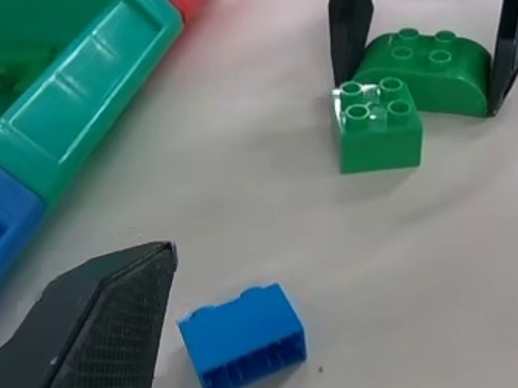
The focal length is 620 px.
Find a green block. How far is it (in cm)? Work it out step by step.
Pixel: (444, 67)
Edge pixels: (362, 63), (488, 76)
Size in the image = sqrt((488 - 362)^2 + (76 - 63)^2) = 127 px
Actual size ≈ 5.5 cm
Distance = focal length * actual size / size in the image = 620 * 5.5 / 127 = 26.9 cm
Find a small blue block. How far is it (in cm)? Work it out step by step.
Pixel: (244, 339)
Edge pixels: (193, 360), (297, 315)
Size in the image = sqrt((297 - 193)^2 + (360 - 315)^2) = 113 px
Actual size ≈ 3.1 cm
Distance = focal length * actual size / size in the image = 620 * 3.1 / 113 = 17.0 cm
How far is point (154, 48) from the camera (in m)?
0.259
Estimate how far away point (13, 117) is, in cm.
19.8
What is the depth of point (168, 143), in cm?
26.2
